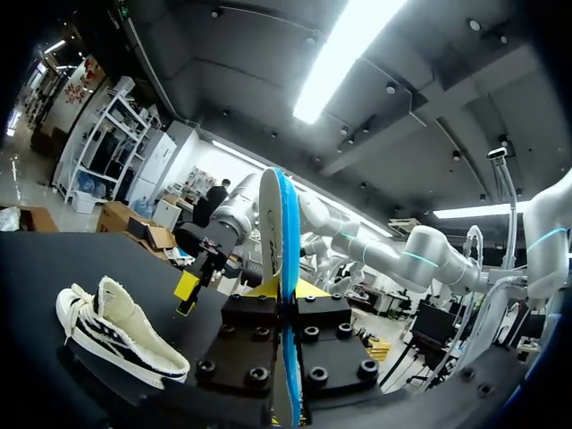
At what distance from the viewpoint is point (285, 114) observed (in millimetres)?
3594

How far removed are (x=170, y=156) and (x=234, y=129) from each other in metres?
1.78

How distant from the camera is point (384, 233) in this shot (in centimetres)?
568.9

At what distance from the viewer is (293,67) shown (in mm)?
2294

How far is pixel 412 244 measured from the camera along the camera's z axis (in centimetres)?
43.2

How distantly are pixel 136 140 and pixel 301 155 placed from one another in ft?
12.71

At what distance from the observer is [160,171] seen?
145.13 inches

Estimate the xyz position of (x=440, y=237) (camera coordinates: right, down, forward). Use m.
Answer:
(0.415, 0.075, 0.388)

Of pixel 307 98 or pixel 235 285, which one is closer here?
pixel 307 98

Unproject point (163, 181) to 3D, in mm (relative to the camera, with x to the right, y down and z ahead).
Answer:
(-3023, -681, 3830)

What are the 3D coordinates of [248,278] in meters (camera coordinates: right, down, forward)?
(-0.293, 0.504, 1.305)

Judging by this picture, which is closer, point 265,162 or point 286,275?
point 286,275

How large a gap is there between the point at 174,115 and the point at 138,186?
2116 mm

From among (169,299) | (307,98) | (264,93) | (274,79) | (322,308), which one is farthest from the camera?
(264,93)

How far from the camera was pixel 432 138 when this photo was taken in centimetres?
227.8

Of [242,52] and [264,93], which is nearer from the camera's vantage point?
[242,52]

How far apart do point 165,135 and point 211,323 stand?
4117mm

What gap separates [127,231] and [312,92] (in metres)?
2.19

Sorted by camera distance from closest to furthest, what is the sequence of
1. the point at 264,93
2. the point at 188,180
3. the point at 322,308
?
the point at 322,308 < the point at 264,93 < the point at 188,180

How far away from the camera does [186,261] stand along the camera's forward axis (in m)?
1.23

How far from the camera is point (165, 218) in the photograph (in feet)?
10.82

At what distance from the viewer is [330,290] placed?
1855 mm

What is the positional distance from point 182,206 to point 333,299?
15.433ft
